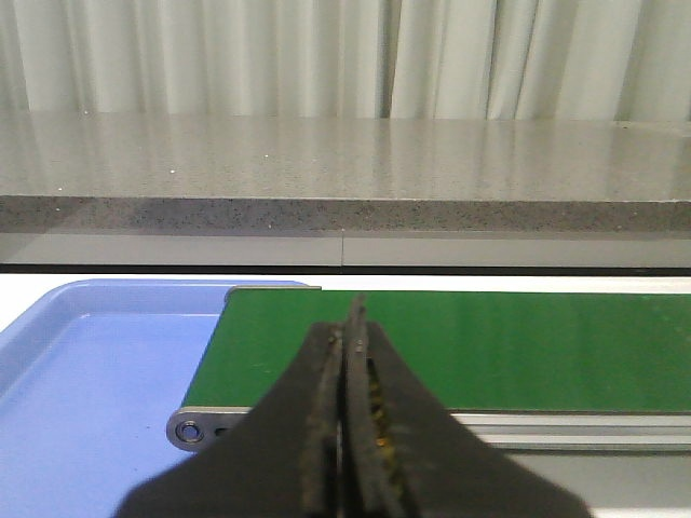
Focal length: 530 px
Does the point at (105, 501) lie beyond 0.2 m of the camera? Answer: Yes
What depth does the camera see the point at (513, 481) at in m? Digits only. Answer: 0.062
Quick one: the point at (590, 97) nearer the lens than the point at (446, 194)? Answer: No
